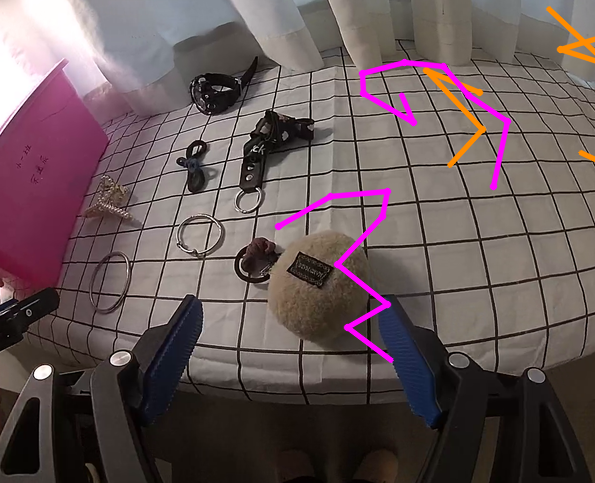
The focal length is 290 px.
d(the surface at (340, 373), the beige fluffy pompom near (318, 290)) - 6 cm
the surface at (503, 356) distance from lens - 16 cm
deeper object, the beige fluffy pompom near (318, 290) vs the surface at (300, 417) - The surface at (300, 417)
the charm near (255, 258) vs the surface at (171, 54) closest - The charm near (255, 258)
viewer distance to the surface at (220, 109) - 35 cm
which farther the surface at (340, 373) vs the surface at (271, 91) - The surface at (271, 91)
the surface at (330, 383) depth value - 18 cm
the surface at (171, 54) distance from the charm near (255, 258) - 35 cm
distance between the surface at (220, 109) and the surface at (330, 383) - 35 cm
